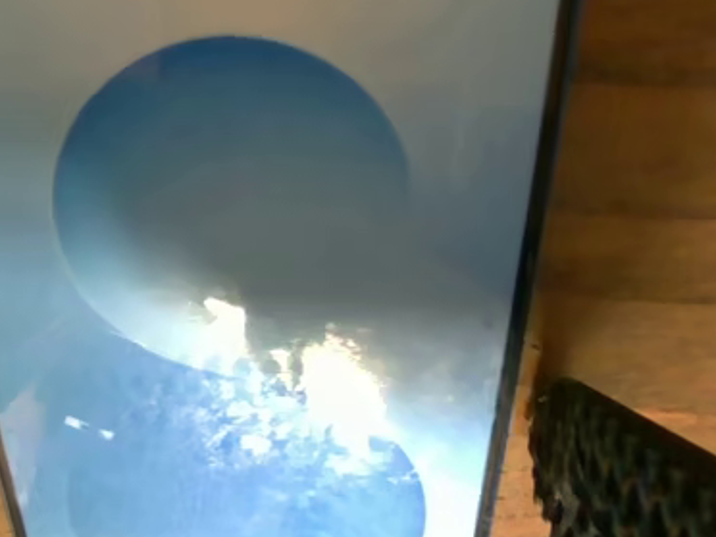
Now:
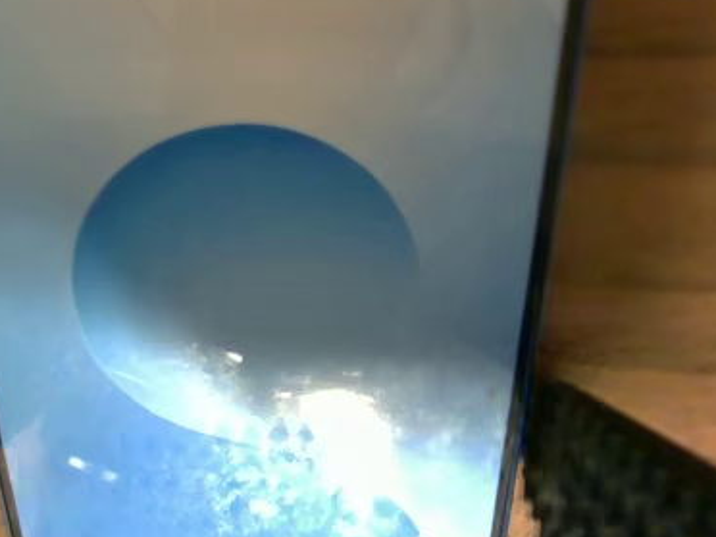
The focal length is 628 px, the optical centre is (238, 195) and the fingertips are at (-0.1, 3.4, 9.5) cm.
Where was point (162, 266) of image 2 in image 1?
[146, 191]
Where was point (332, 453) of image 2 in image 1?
[325, 386]
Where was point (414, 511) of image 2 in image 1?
[409, 445]
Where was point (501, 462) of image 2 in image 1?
[497, 394]
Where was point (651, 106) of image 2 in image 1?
[659, 21]
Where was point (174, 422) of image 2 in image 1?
[162, 356]
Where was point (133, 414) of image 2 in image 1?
[123, 354]
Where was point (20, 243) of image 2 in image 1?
out of view
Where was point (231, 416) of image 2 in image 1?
[221, 349]
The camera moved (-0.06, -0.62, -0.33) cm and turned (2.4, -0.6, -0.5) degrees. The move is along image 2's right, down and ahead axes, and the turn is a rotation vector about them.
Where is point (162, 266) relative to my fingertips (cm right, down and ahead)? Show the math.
Same point in image 1: (146, 191)
Lens distortion: small
Corrected for the turn = (146, 191) rotated by (-2.4, 0.6, 0.5) degrees = (153, 217)
Disparity in y = 217 − 266 = -49 px
Pixels from centre = 217 − 195 = 22 px
Depth = (focal length × move down − pixels from centre × move ahead) / disparity = (628 × (-0.62) − 22 × (-0.33)) / (-49) = (-389.36 − (-7.26)) / (-49) = -382.1 / (-49) = 7.8 cm
Right of the camera = (x − centre x) × depth / focal length = (162 − 238) × 7.8 / 628 = -0.9 cm
Down from the camera = (y − centre y) × depth / focal length = (266 − 195) × 7.8 / 628 = 0.9 cm
From the fingertips = (right, down, depth) − fingertips = (-0.9, 0.9, 7.8) − (-0.1, 3.4, 9.5) = (-0.8, -2.5, -1.7) cm
Would the fingertips close on that exact spot? no
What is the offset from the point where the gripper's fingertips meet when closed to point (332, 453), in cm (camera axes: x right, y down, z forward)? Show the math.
Same point in image 1: (325, 386)
Lens distortion: small
Corrected for the turn = (325, 386) rotated by (-2.4, 0.6, 0.5) degrees = (331, 416)
Disparity in y = 416 − 453 = -37 px
Pixels from centre = 416 − 195 = 221 px
Depth = (focal length × move down − pixels from centre × move ahead) / disparity = (628 × (-0.62) − 221 × (-0.33)) / (-37) = (-389.36 − (-72.93)) / (-37) = -316.43 / (-37) = 8.6 cm
Right of the camera = (x − centre x) × depth / focal length = (332 − 238) × 8.6 / 628 = 1.3 cm
Down from the camera = (y − centre y) × depth / focal length = (453 − 195) × 8.6 / 628 = 3.5 cm
From the fingertips = (right, down, depth) − fingertips = (1.3, 3.5, 8.6) − (-0.1, 3.4, 9.5) = (1.4, 0.1, -0.9) cm
Would the fingertips close on that exact spot? yes
